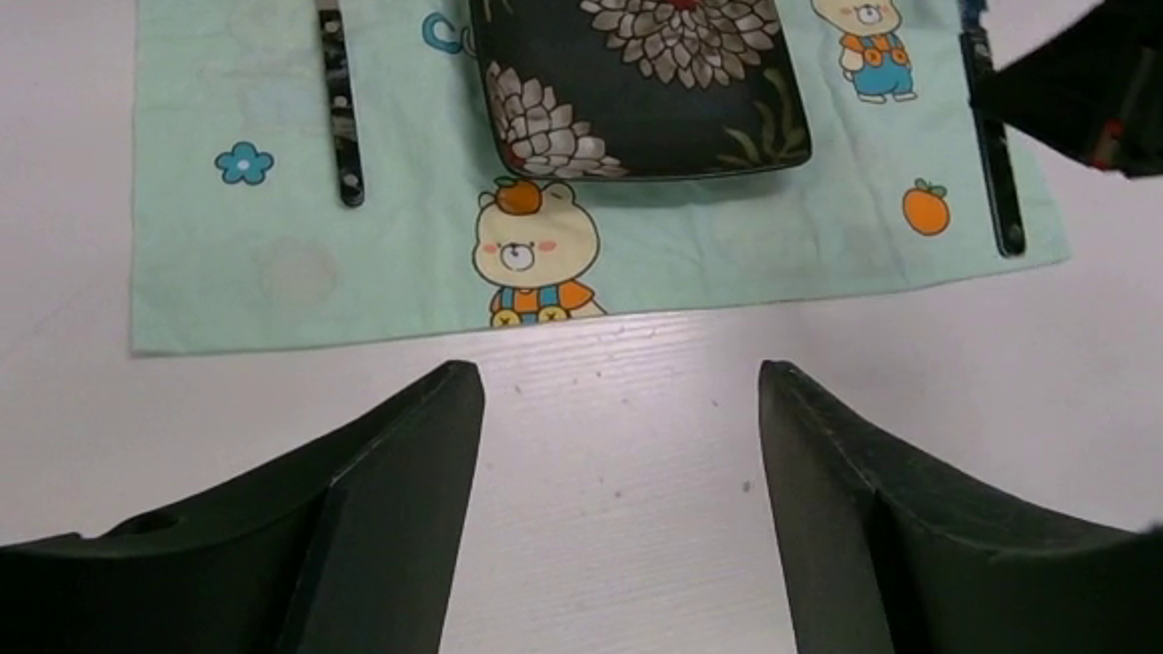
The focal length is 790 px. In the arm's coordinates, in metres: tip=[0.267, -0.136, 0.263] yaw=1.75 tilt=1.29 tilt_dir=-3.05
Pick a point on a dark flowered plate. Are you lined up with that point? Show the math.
Dark flowered plate: pixel (633, 59)
Going straight down, the gripper lands at: (491, 519)
Offset right in the image ≈ 0.065 m
Offset up in the image ≈ 0.271 m
Image right, in the arm's axes = (cos(yaw), sin(yaw)) = (cos(1.75), sin(1.75)) = (-0.178, 0.984)
Image up, in the arm's axes = (-sin(yaw), cos(yaw)) = (-0.984, -0.178)
Move = offset right · image right + offset up · image up = 0.065 · (-0.178, 0.984) + 0.271 · (-0.984, -0.178) = (-0.278, 0.016) m
Target = tip + move = (0.267, -0.136) + (-0.278, 0.016) = (-0.011, -0.120) m
Distance to move = √((-0.278)² + 0.016²) = 0.278 m
Lined up (within 0.02 m)? 0.278 ≥ 0.02, so no
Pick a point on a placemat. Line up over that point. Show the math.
Placemat: pixel (251, 259)
Going straight down, the gripper lands at: (491, 519)
Offset right in the image ≈ -0.126 m
Offset up in the image ≈ 0.120 m
Image right, in the arm's axes = (cos(yaw), sin(yaw)) = (cos(1.75), sin(1.75)) = (-0.178, 0.984)
Image up, in the arm's axes = (-sin(yaw), cos(yaw)) = (-0.984, -0.178)
Move = offset right · image right + offset up · image up = -0.126 · (-0.178, 0.984) + 0.120 · (-0.984, -0.178) = (-0.096, -0.145) m
Target = tip + move = (0.267, -0.136) + (-0.096, -0.145) = (0.171, -0.281) m
Distance to move = √((-0.096)² + (-0.145)²) = 0.174 m
Lined up already (within 0.02 m)? 0.174 ≥ 0.02, so no
